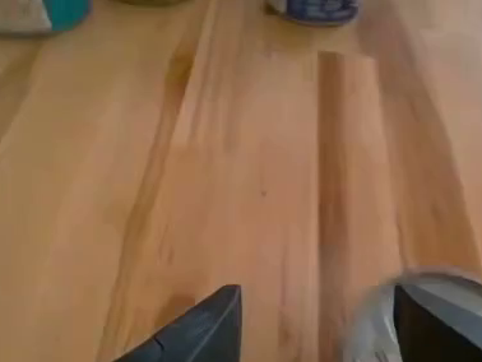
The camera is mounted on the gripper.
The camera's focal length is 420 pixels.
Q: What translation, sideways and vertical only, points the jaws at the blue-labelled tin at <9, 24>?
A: 198mm to the left and 89mm up, roughly.
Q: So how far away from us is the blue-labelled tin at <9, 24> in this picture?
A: I'd estimate 278mm.
